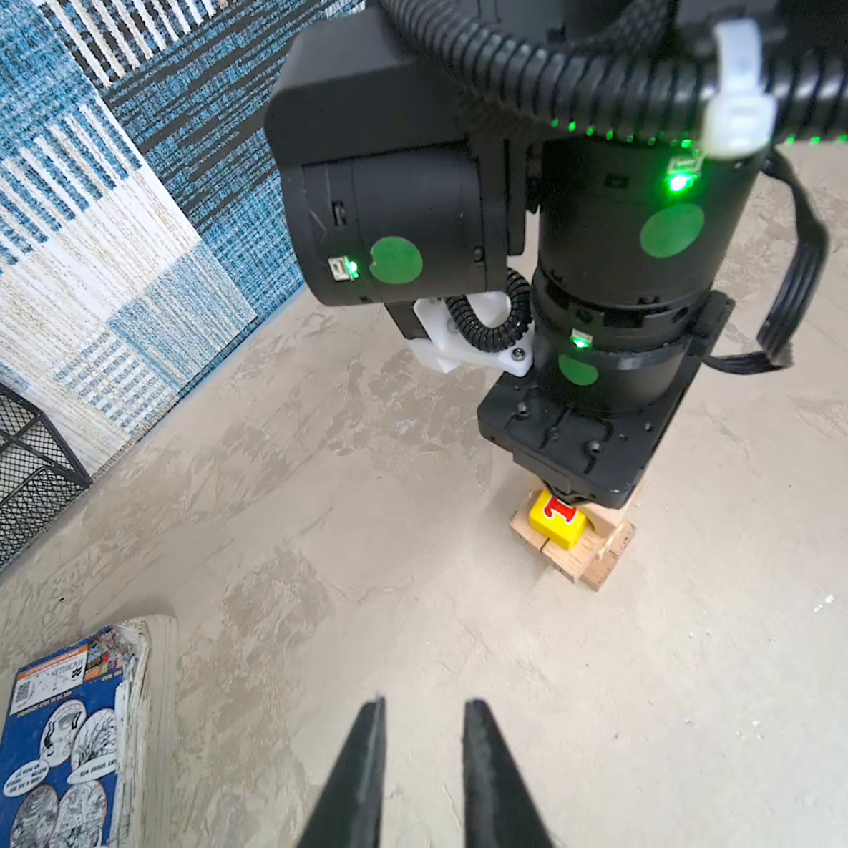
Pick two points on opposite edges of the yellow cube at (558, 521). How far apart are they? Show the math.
True size ~ 3.2 cm
Edge pixels: (533, 505), (581, 535)
Size in the image = sqrt((581 - 533)**2 + (535 - 505)**2) = 57 px
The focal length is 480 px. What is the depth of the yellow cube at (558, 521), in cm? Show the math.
Depth = focal length * true size / size in the image = 480 * 3.2 / 57 = 26.9 cm
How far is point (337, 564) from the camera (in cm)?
39.6
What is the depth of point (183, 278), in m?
0.532
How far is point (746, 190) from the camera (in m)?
0.120
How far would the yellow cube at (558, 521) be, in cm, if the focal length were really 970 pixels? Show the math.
Depth = focal length * true size / size in the image = 970 * 3.2 / 57 = 54.5 cm
